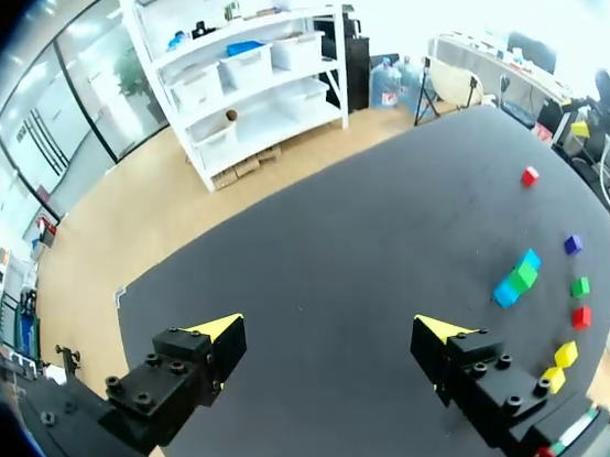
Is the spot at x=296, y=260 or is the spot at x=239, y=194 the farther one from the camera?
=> The spot at x=239, y=194.
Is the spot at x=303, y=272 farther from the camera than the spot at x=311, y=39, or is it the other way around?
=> The spot at x=311, y=39.
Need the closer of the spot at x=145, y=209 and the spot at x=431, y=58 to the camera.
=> The spot at x=431, y=58.
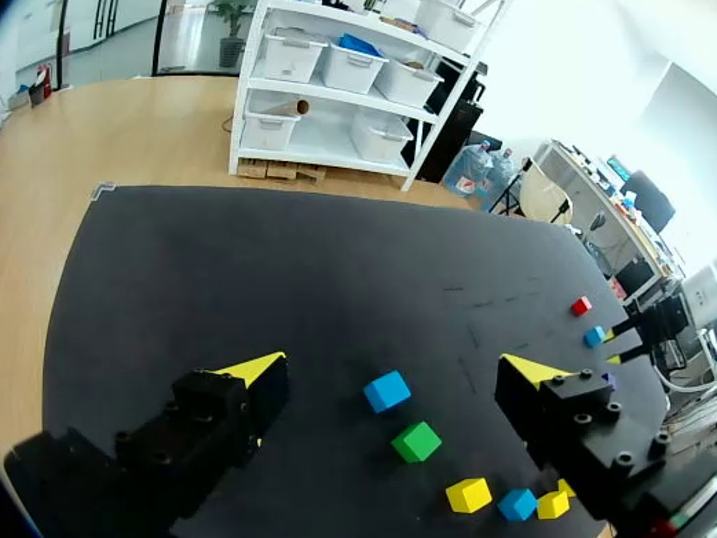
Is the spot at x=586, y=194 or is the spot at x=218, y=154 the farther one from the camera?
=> The spot at x=586, y=194.
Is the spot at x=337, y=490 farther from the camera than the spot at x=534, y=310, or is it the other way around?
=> The spot at x=534, y=310.
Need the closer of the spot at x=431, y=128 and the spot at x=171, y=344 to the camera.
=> The spot at x=171, y=344.
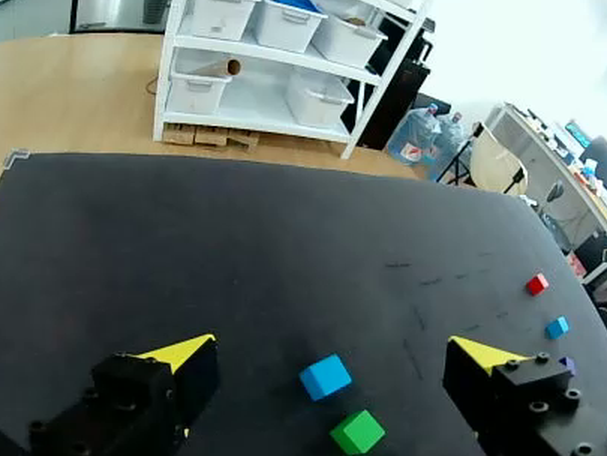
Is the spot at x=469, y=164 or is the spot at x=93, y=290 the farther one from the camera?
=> The spot at x=469, y=164.
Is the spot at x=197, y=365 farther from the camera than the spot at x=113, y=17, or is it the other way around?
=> The spot at x=113, y=17.
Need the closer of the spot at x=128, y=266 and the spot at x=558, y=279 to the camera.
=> The spot at x=128, y=266.
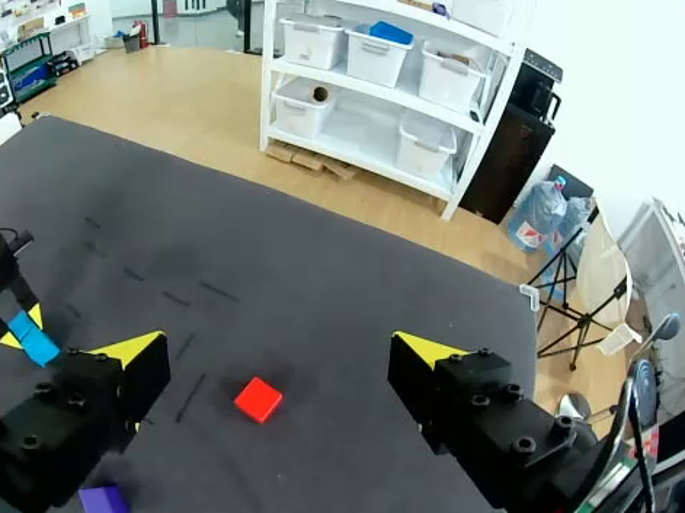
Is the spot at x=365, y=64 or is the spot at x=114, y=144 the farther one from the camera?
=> The spot at x=365, y=64.
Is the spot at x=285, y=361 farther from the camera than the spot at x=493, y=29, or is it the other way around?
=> The spot at x=493, y=29.
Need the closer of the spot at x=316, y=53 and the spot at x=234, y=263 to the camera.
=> The spot at x=234, y=263.
